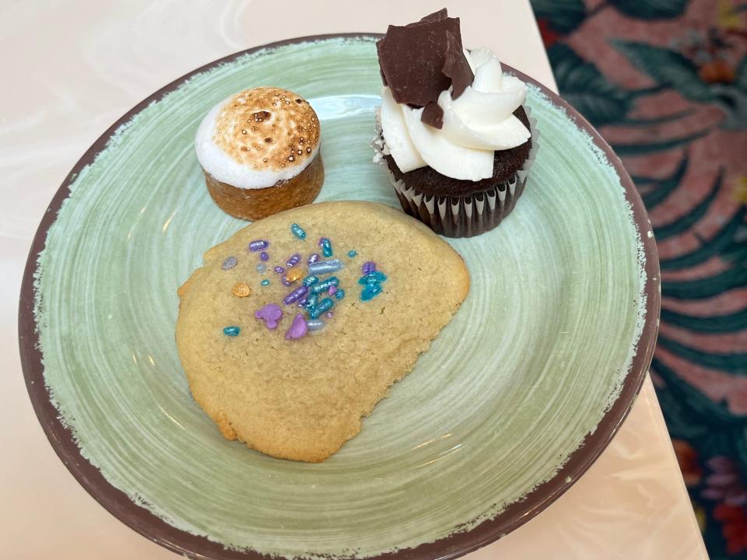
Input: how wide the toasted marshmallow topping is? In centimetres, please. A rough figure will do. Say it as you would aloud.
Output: five centimetres
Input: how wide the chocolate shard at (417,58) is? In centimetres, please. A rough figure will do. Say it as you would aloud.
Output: four centimetres
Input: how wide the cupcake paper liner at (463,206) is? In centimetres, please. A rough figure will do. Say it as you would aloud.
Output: six centimetres
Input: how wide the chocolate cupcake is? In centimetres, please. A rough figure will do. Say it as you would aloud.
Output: six centimetres
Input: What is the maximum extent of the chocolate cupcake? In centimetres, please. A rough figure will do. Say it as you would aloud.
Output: eight centimetres
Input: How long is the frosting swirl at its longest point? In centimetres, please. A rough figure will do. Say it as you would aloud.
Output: six centimetres
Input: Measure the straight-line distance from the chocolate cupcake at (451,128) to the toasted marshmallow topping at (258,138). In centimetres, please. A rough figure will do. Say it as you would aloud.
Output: eight centimetres
